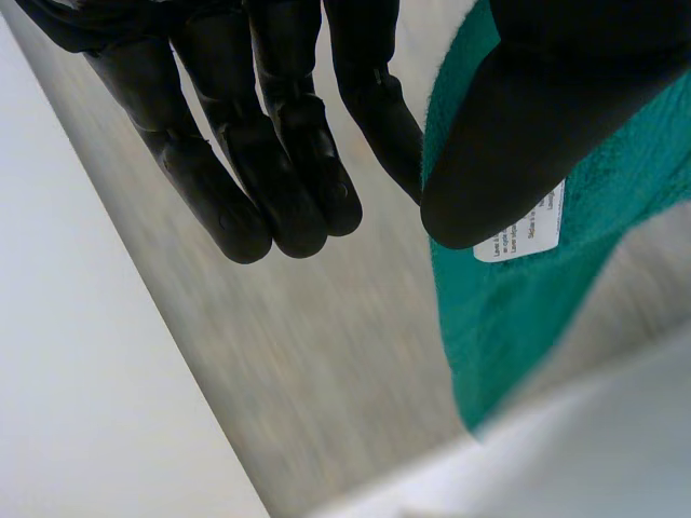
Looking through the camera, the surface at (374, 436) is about 55.3 centimetres away.
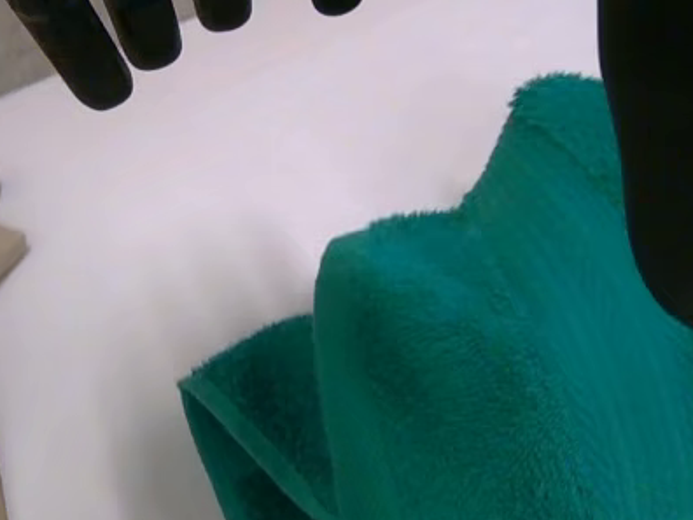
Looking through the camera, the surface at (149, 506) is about 24.2 centimetres away.
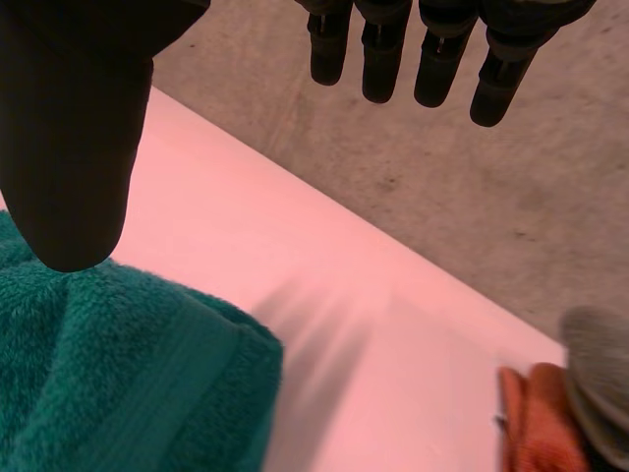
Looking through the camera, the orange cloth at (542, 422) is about 27.5 centimetres away.
